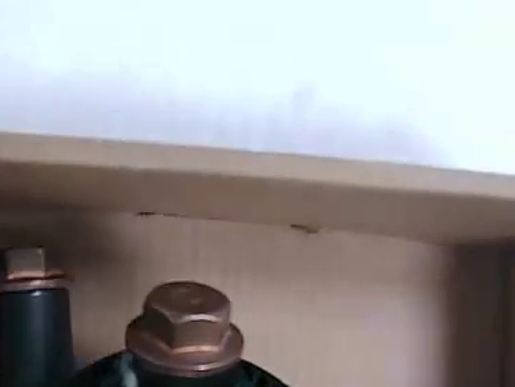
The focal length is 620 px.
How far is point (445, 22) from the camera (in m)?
0.170
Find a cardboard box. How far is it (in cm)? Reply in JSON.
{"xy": [157, 178], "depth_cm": 11.2}
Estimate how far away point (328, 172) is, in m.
0.109
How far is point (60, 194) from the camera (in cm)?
13.3
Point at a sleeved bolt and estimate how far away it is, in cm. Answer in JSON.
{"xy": [182, 332], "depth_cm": 11.0}
